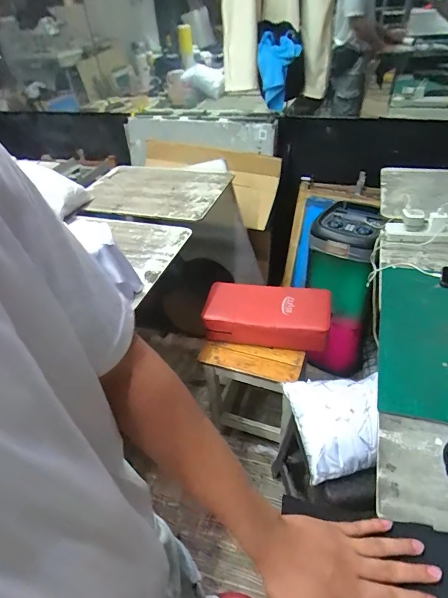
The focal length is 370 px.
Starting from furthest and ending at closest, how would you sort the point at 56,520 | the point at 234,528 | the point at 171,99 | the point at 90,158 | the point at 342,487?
1. the point at 171,99
2. the point at 90,158
3. the point at 342,487
4. the point at 234,528
5. the point at 56,520

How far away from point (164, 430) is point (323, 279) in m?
1.14

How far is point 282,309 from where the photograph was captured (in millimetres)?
1198

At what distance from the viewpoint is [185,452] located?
37.9 centimetres

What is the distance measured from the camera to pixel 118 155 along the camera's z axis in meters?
1.93

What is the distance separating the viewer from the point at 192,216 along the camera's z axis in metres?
1.24

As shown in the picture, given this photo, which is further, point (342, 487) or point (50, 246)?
point (342, 487)

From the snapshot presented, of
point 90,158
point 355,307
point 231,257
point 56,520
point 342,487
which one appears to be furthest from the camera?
point 90,158

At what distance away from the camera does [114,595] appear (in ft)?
0.93

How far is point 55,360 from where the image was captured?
0.28 m

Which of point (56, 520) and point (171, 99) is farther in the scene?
point (171, 99)

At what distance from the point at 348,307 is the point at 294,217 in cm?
64.1

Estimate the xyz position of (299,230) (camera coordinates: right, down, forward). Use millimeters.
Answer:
(370, -337, 1821)

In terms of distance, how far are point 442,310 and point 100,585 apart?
87.6 centimetres

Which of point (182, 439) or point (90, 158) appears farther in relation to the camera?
point (90, 158)

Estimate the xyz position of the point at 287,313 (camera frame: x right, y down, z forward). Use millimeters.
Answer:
(204, 46, 1186)

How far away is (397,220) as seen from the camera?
1116 mm

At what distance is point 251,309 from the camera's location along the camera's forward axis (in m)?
1.20

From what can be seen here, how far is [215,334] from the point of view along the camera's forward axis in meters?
1.22

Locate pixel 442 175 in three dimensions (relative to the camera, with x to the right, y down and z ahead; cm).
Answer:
(79.0, -44.5, 133.5)

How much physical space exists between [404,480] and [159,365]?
45.5 centimetres

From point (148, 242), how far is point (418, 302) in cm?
76.6

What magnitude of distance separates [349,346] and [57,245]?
1.38m
